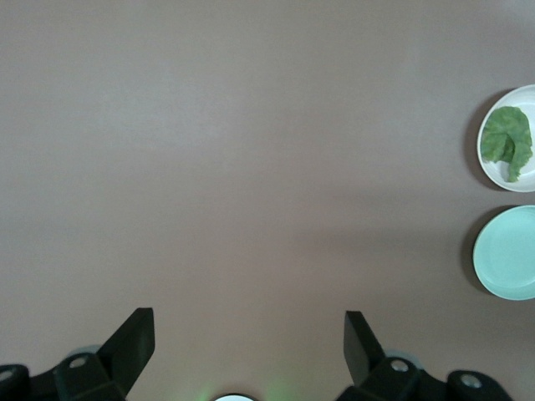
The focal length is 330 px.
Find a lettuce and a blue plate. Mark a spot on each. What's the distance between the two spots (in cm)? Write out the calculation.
Lettuce: at (506, 141), depth ≈ 60.5 cm
Blue plate: at (504, 248), depth ≈ 65.4 cm
Gap in the image plane ≈ 21.1 cm
Depth gap = 65.4 - 60.5 = 4.9 cm
Total distance = √(gap in the image plane² + depth gap²) = √(21.1² + 4.9²) = 21.7 cm
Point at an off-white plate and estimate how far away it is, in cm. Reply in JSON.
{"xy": [521, 98], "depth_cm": 60.1}
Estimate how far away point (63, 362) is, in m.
0.106
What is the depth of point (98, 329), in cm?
69.8
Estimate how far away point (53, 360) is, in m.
0.712
